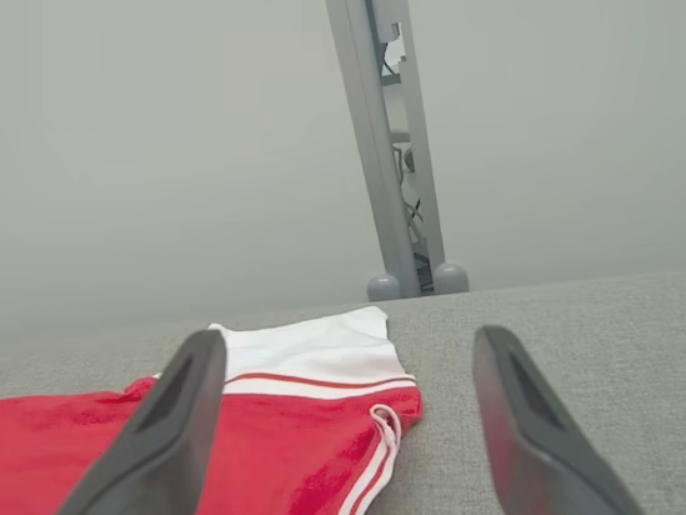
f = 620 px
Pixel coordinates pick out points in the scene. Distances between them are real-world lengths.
I want to know how far the point at (156, 446) is from the point at (462, 138). No need to be exact.
approximately 591 mm
Tell me how far into the scene the grey post at pixel (366, 41) sits, measured from the camera. No need to be exact.
approximately 605 mm
Could you estimate how far the point at (98, 356) is from the camera? No need to be exact.
approximately 428 mm
What's the depth of the point at (502, 141) in this frame? No need to be exact.
approximately 626 mm
Camera distance of the point at (309, 40)? No need to be exact.
approximately 607 mm
